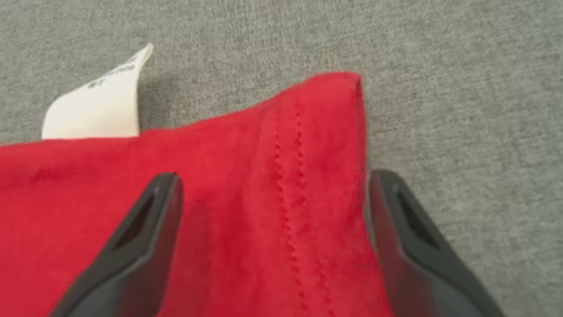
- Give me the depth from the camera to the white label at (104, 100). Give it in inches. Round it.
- About 5 in.
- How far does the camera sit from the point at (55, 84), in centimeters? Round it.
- It's roughly 15 cm from the lens.
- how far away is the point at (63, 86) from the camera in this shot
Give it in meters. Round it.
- 0.15 m or so.
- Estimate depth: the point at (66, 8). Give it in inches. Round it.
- 7 in.
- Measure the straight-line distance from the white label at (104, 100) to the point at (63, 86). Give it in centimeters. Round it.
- My estimate is 3 cm.
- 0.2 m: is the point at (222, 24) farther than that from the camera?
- No.
